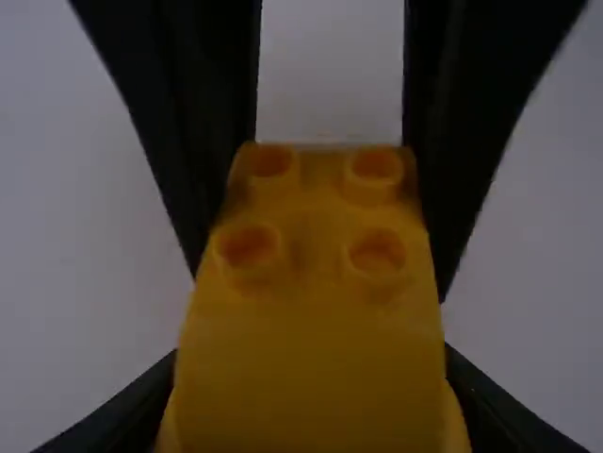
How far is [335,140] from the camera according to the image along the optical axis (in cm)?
15.7

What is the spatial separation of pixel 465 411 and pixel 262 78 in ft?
0.54

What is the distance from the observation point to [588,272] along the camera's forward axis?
0.399 feet

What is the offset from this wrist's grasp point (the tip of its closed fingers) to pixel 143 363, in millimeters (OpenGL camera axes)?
(-46, -2, -6)

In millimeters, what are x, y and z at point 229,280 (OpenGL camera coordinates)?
(-11, -7, -49)

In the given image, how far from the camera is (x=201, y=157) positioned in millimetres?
61

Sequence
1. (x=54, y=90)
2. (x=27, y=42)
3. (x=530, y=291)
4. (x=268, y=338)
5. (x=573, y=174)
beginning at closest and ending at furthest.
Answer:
(x=268, y=338) < (x=530, y=291) < (x=573, y=174) < (x=54, y=90) < (x=27, y=42)

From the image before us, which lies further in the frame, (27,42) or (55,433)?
(27,42)

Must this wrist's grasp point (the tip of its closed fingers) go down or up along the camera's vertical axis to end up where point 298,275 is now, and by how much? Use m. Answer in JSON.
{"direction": "up", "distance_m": 0.028}

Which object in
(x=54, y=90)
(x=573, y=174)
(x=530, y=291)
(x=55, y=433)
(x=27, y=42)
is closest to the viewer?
(x=55, y=433)

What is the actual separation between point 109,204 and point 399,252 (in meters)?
0.12

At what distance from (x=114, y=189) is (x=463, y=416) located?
0.13 m

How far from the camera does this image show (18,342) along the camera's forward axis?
0.10 meters

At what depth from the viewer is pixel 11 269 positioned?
0.12 meters

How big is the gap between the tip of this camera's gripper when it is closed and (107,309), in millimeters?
64

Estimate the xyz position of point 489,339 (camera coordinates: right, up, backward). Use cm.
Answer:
(5.3, -3.2, -10.8)

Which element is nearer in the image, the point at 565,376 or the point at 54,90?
the point at 565,376

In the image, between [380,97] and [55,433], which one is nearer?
[55,433]

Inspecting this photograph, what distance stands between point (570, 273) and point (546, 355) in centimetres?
3.3

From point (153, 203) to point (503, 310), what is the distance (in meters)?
0.12

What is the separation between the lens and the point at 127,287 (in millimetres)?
114

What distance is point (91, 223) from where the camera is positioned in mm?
127

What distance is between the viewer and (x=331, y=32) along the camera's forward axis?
0.20 meters

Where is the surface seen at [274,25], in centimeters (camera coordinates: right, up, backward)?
(-2.0, 11.5, -20.6)

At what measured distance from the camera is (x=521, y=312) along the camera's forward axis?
4.44 inches

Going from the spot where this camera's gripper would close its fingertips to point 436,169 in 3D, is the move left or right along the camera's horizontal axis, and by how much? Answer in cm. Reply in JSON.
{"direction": "right", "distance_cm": 1.9}
